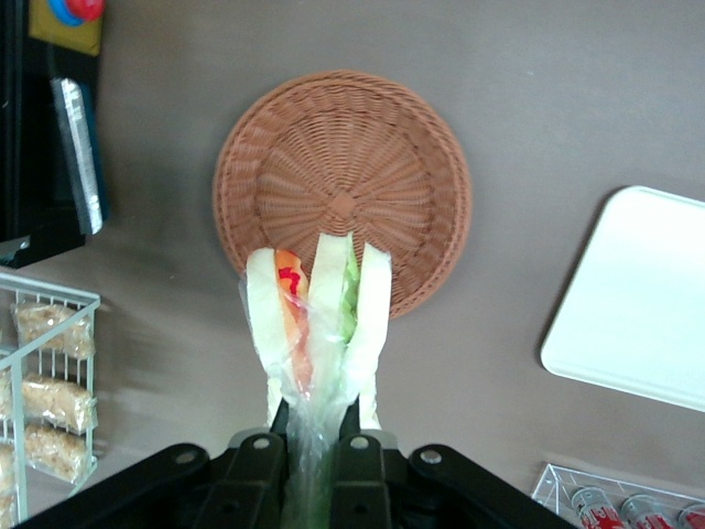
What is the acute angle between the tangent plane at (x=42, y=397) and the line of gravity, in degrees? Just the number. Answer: 85
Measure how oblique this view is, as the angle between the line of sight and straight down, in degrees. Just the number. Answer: 18
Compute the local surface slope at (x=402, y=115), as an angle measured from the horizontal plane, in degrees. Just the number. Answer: 63
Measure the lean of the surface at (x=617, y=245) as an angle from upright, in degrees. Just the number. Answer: 89
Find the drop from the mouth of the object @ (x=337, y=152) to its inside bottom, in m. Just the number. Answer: 0.04
